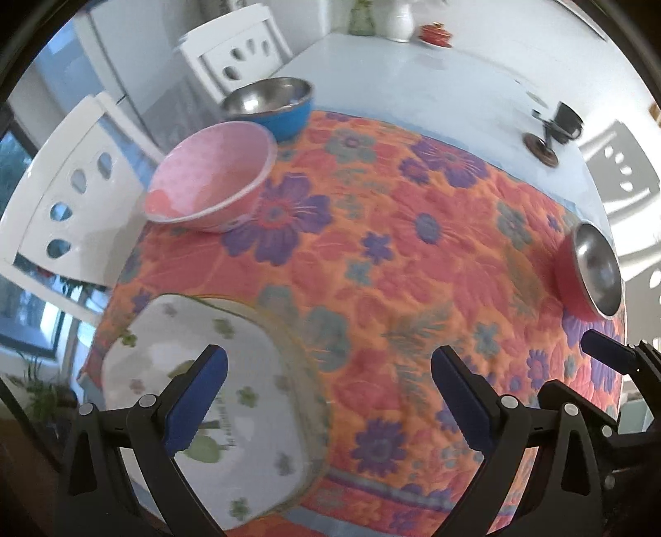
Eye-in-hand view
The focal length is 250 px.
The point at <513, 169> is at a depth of 28.7 cm.
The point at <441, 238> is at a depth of 23.8 cm.
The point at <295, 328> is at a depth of 20.8 cm.
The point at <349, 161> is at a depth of 27.6 cm.
